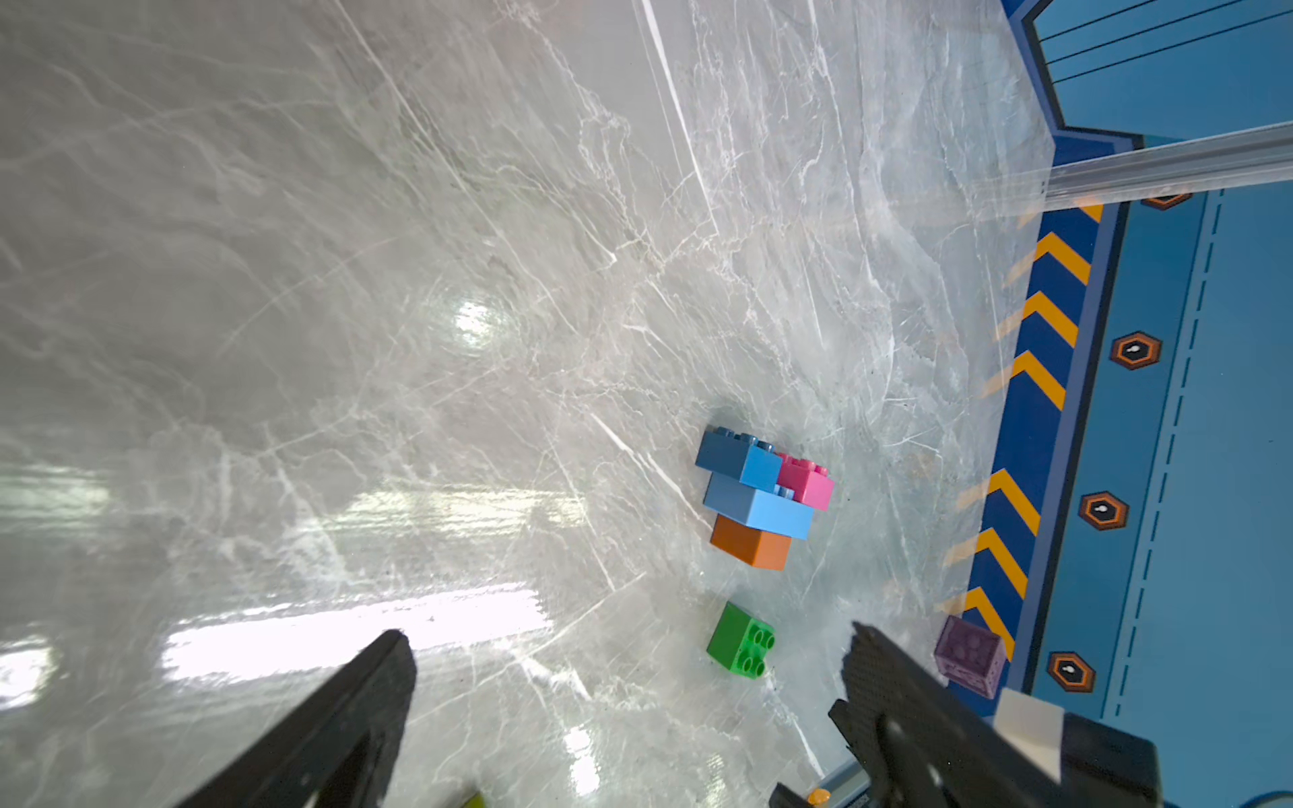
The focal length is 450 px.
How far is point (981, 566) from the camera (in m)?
0.664
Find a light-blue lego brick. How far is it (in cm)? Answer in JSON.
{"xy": [765, 512], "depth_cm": 24.5}
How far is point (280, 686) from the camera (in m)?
0.146
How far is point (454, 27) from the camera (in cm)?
15.2
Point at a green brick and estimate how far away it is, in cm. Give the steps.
Position in the image: (743, 641)
Edges: (714, 629), (766, 653)
Size in the image = √((766 - 714)² + (653 - 629)²) = 57 px
Actual size ≈ 3.6 cm
Depth = focal length · actual size / size in the image = 450 · 3.6 / 57 = 28.4 cm
